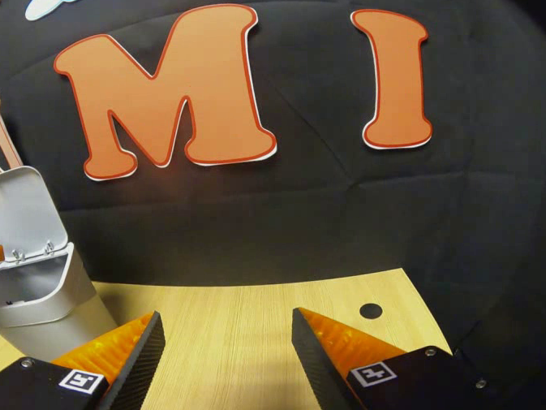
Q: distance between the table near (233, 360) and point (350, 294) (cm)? 32.3 cm
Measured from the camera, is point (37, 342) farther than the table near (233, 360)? No
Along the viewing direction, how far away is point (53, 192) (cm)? 42.0 cm
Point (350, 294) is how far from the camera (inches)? 22.9 in
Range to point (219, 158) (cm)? 42.5 cm
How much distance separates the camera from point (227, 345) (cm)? 44.4 cm
